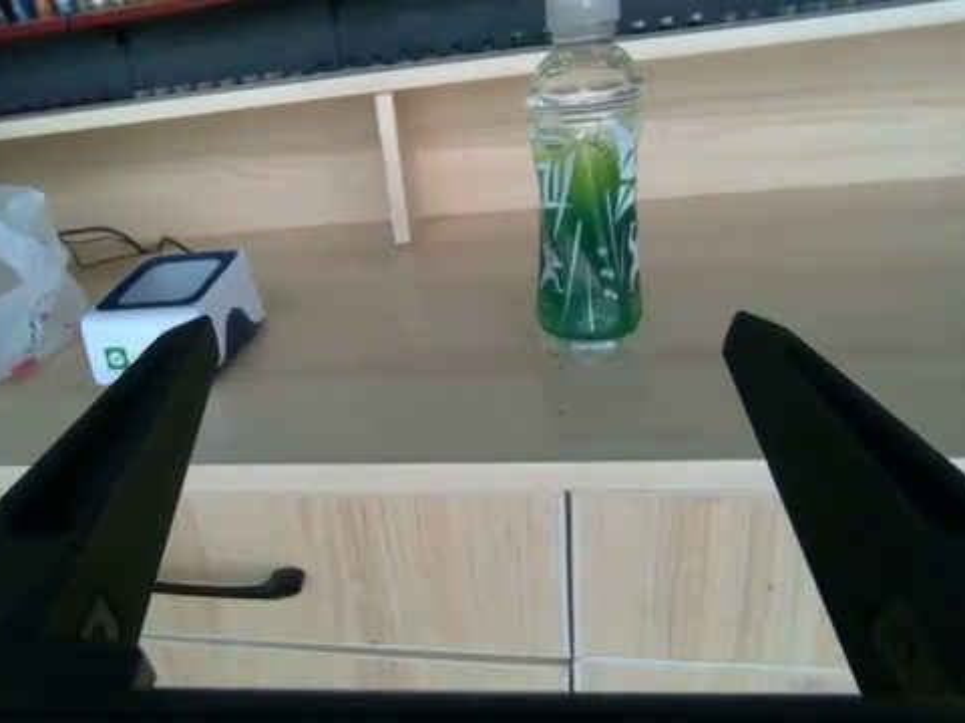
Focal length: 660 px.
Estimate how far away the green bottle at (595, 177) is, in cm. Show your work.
Physical size ≈ 5.8 cm
Opposite edges: (537, 177), (636, 177)
Apparent size = 636 - 537 = 99 px
Depth = focal length · physical size / apparent size = 660 · 5.8 / 99 = 38.7 cm
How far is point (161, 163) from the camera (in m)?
0.817
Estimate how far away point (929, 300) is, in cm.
47.4
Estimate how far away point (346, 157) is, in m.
0.778
